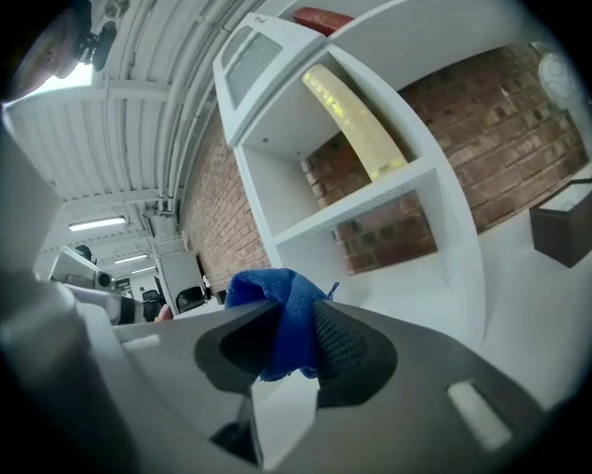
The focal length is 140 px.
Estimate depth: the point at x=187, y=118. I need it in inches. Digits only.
39.1
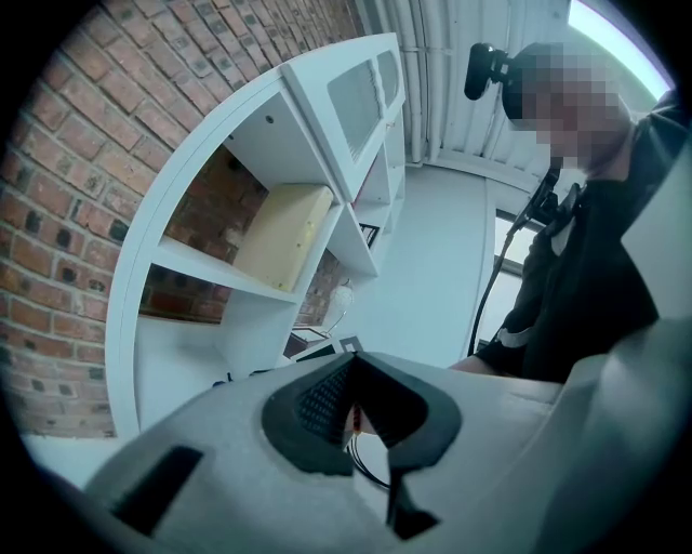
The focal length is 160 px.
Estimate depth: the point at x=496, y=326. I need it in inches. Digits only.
49.8
